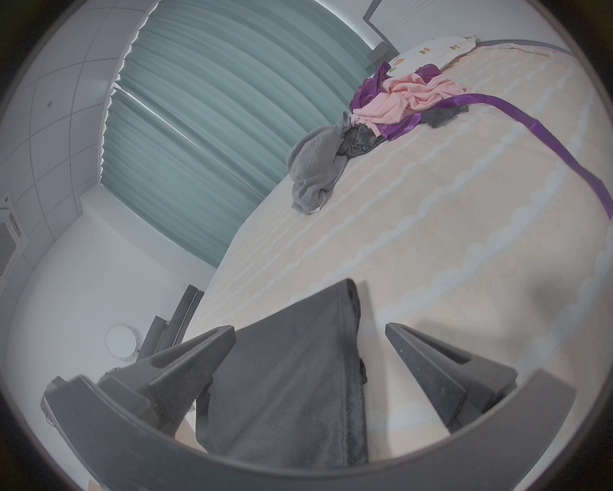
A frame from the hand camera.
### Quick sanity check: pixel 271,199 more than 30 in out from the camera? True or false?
true

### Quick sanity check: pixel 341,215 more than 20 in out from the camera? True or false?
false

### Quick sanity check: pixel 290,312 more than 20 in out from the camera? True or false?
false

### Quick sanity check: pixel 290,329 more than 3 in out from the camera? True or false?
true

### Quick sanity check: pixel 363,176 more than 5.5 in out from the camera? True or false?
true

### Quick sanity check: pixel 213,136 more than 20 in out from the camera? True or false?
true

